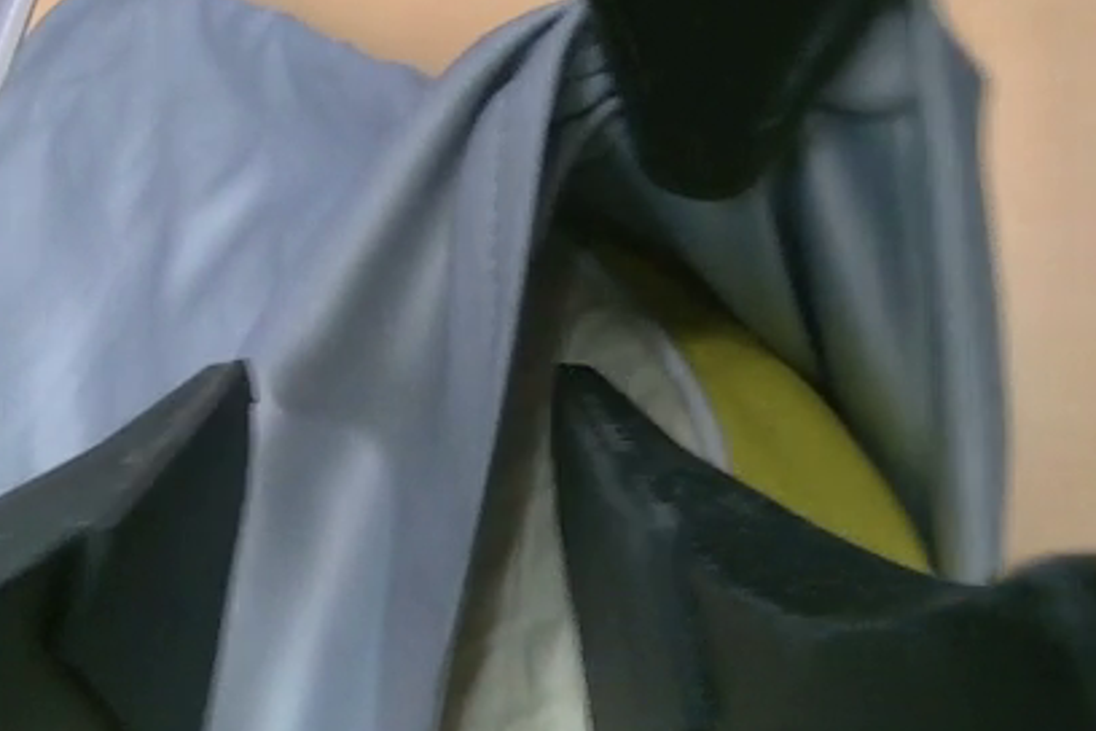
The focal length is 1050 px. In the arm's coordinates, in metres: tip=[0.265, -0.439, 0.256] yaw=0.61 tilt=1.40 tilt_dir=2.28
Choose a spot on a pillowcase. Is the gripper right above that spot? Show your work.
Pillowcase: pixel (111, 253)
Where the gripper would land: (793, 614)
Gap right in the picture ≈ -0.222 m
Gap up in the picture ≈ 0.144 m
Picture right, in the arm's axes = (cos(yaw), sin(yaw)) = (cos(0.61), sin(0.61)) = (0.820, 0.573)
Picture up, in the arm's axes = (-sin(yaw), cos(yaw)) = (-0.573, 0.820)
Move = gap right × picture right + gap up × picture up = -0.222 × (0.820, 0.573) + 0.144 × (-0.573, 0.820) = (-0.265, -0.009) m
Goal = tip + move = (0.265, -0.439) + (-0.265, -0.009) = (0.000, -0.448) m
Length of the move = √((-0.265)² + (-0.009)²) = 0.265 m
Lined up (within 0.02 m)? 0.265 ≥ 0.02, so no
